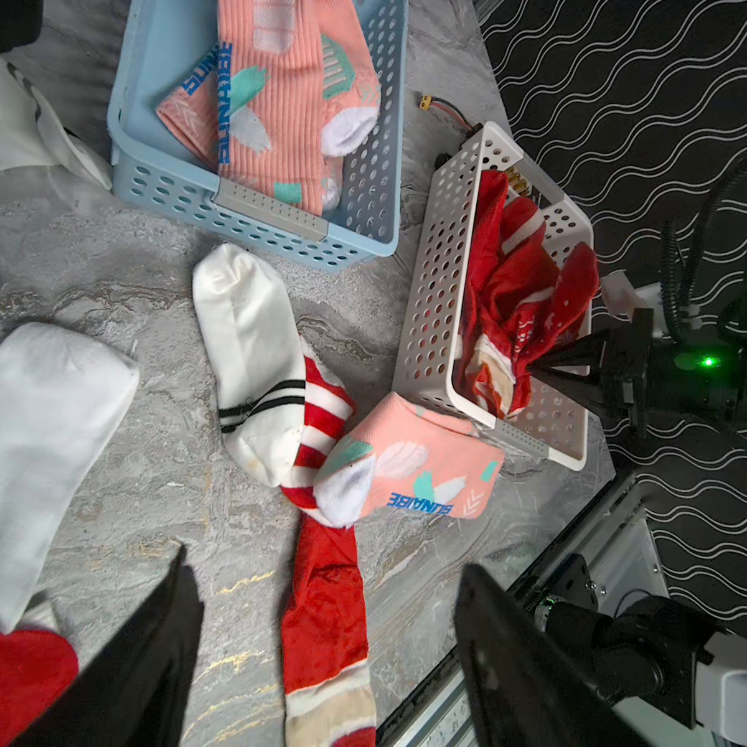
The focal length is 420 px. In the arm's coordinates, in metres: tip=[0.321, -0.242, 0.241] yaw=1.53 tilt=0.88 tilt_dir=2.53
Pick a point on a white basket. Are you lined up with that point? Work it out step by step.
White basket: at (424, 387)
Going straight down, the gripper lands at: (146, 508)
Offset right in the image ≈ 0.207 m
Offset up in the image ≈ 0.086 m
Image right, in the arm's axes = (cos(yaw), sin(yaw)) = (cos(1.53), sin(1.53)) = (0.041, 0.999)
Image up, in the arm's axes = (-sin(yaw), cos(yaw)) = (-0.999, 0.041)
Move = offset right · image right + offset up · image up = 0.207 · (0.041, 0.999) + 0.086 · (-0.999, 0.041) = (-0.077, 0.210) m
Target = tip + move = (0.321, -0.242) + (-0.077, 0.210) = (0.244, -0.032) m
Length of the move = √((-0.077)² + 0.210²) = 0.224 m
Lined up (within 0.02 m)? 0.224 ≥ 0.02, so no
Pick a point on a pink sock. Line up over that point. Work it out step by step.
Pink sock: at (271, 53)
Going straight down, the gripper lands at: (146, 508)
Offset right in the image ≈ 0.051 m
Offset up in the image ≈ 0.319 m
Image right, in the arm's axes = (cos(yaw), sin(yaw)) = (cos(1.53), sin(1.53)) = (0.041, 0.999)
Image up, in the arm's axes = (-sin(yaw), cos(yaw)) = (-0.999, 0.041)
Move = offset right · image right + offset up · image up = 0.051 · (0.041, 0.999) + 0.319 · (-0.999, 0.041) = (-0.317, 0.064) m
Target = tip + move = (0.321, -0.242) + (-0.317, 0.064) = (0.004, -0.178) m
Length of the move = √((-0.317)² + 0.064²) = 0.323 m
Lined up before moving (within 0.02 m)? 0.323 ≥ 0.02, so no
